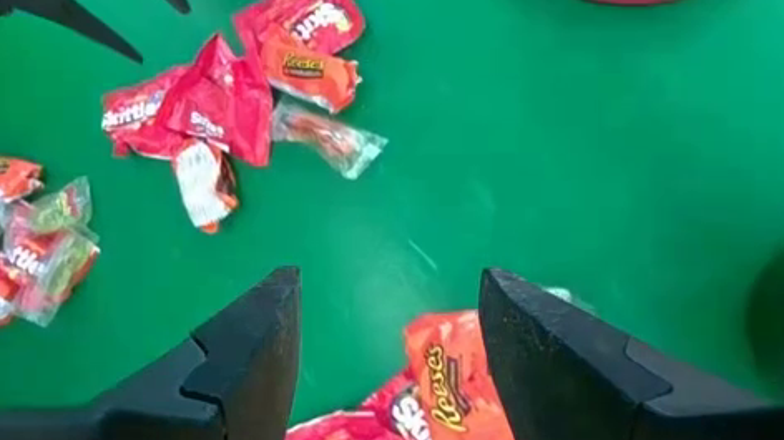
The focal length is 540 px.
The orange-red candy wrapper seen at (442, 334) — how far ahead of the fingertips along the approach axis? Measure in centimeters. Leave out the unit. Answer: 16
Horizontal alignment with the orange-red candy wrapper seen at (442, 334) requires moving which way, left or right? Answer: right
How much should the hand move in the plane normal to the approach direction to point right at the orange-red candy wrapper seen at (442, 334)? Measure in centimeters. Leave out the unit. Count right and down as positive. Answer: 4, 11
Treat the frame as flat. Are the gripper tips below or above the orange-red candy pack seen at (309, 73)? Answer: below
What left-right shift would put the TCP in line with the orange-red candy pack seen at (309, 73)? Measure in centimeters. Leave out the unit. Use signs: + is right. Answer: -4
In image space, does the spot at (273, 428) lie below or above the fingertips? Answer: below
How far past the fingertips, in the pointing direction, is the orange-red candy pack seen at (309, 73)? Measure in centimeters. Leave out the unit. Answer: 25
